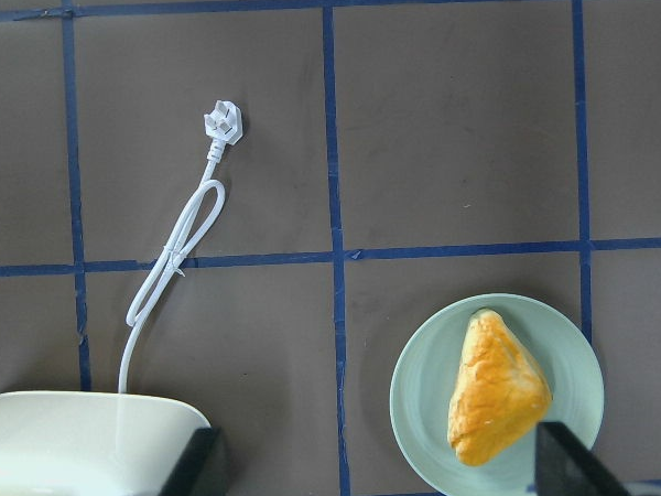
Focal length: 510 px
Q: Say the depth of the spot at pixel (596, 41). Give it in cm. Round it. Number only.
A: 48
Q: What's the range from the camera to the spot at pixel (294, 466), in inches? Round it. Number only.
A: 20
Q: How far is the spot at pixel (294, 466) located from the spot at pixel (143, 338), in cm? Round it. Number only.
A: 19
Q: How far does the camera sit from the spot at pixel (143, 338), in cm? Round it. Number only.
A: 49
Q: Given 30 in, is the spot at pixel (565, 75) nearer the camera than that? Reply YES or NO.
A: YES
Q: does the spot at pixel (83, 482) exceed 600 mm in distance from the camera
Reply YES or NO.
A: NO
